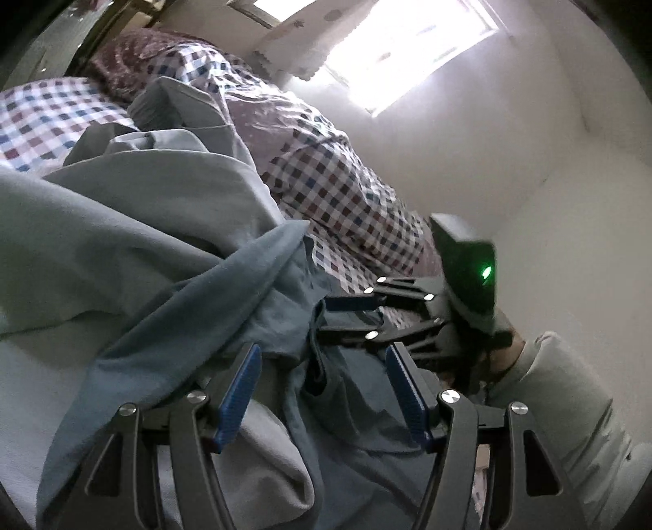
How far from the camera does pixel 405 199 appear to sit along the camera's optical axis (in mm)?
1252

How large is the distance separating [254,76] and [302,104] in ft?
0.842

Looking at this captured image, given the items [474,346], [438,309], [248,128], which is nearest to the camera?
[474,346]

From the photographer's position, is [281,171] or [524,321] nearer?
[281,171]

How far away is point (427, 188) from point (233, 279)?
1.347 meters

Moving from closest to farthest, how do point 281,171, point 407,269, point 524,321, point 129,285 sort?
point 129,285 < point 281,171 < point 407,269 < point 524,321

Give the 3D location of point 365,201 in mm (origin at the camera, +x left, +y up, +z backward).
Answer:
(-134, 240, -712)

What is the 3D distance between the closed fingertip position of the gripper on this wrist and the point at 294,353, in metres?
0.053

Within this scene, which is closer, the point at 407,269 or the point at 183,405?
the point at 183,405

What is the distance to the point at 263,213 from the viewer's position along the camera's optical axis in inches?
8.46

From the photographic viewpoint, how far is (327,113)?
0.951 m

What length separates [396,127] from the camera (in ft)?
3.333

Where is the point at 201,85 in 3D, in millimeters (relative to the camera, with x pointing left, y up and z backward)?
(283, 468, -404)

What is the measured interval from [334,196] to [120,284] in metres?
0.622

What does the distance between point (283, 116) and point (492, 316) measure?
24.43 inches

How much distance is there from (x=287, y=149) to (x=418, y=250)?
59.9 cm

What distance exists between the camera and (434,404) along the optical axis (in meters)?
0.073

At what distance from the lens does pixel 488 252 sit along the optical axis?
15.1 centimetres

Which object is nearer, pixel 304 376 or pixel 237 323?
pixel 237 323

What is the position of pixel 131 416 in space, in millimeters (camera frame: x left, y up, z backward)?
(64, -46, -58)

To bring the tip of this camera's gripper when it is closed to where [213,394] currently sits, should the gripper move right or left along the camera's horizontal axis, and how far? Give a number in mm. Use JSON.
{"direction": "left", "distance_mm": 38}

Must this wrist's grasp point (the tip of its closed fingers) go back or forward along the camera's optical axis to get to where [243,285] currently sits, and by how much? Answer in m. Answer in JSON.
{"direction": "forward", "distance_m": 0.033}

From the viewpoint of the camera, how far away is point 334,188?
0.658m

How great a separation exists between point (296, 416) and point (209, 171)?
0.620 feet

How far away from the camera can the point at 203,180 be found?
158 mm

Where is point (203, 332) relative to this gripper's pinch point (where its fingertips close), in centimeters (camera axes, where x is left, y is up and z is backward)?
(7.0, 0.5, -0.6)

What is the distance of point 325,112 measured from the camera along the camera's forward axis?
0.946 meters
